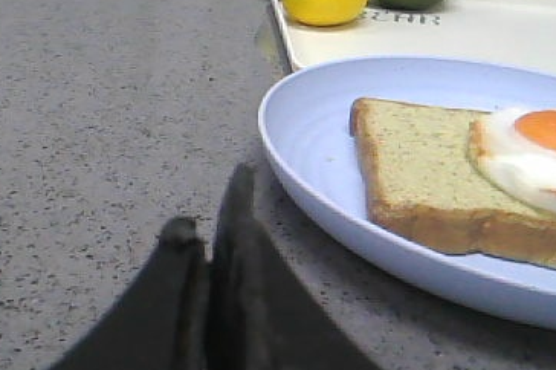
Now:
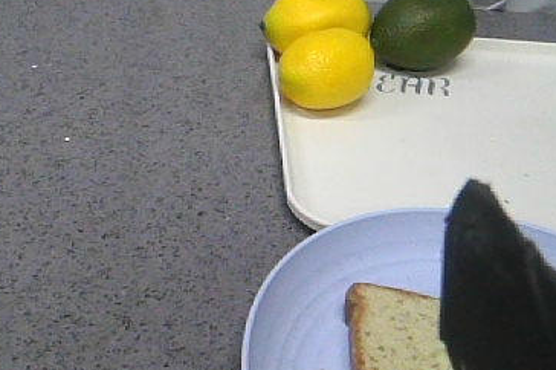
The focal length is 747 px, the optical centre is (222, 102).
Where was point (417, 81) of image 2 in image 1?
[409, 16]
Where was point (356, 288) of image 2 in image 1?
[361, 100]
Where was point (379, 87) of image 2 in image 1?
[374, 18]
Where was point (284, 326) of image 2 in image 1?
[295, 126]
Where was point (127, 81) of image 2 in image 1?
[138, 9]
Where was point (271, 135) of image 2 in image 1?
[274, 41]
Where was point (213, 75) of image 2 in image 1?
[218, 9]
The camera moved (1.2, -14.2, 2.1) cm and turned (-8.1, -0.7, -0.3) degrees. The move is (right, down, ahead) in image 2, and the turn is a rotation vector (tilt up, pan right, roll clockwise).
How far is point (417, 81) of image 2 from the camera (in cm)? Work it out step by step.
In image 1: (409, 16)
Lens distortion: small
Corrected for the turn = (409, 16) rotated by (8.1, 0.7, 0.3) degrees = (425, -93)
Disparity in y = -93 - 81 = -174 px
Pixels from centre = -93 - 102 = -195 px
Depth = (focal length * move down - pixels from centre * move ahead) / disparity = (747 * (-14.2) - (-195) * 2.1) / (-174) = (-10607.4 - (-409.5)) / (-174) = -10197.9 / (-174) = 58.6 cm
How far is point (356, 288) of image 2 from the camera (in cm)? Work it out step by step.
In image 1: (361, 100)
Lens distortion: small
Corrected for the turn = (361, 100) rotated by (8.1, 0.7, 0.3) degrees = (372, -6)
Disparity in y = -6 - 288 = -294 px
Pixels from centre = -6 - 102 = -108 px
Depth = (focal length * move down - pixels from centre * move ahead) / disparity = (747 * (-14.2) - (-108) * 2.1) / (-294) = (-10607.4 - (-226.8)) / (-294) = -10380.6 / (-294) = 35.3 cm
